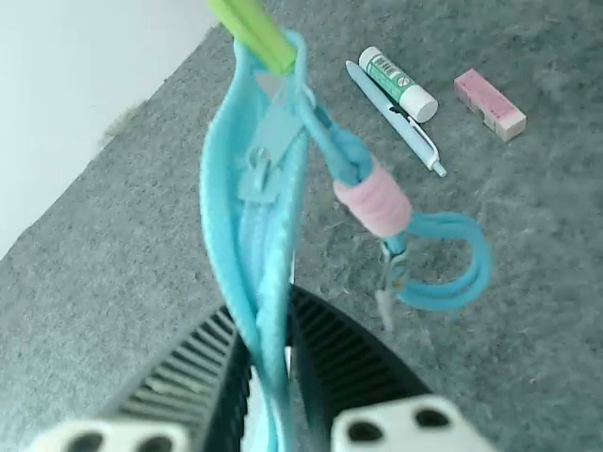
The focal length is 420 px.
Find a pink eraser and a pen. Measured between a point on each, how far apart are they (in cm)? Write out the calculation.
Pink eraser: pixel (478, 94), depth ≈ 29.3 cm
Pen: pixel (415, 137), depth ≈ 30.7 cm
Difference in the image plane ≈ 4.6 cm
Depth difference = 30.7 − 29.3 = 1.4 cm
Distance = √(difference in the image plane² + depth difference²) = √(4.6² + 1.4²) = 4.8 cm
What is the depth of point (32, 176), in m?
0.448
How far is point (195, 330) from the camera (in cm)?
10.5
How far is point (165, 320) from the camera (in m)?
0.337
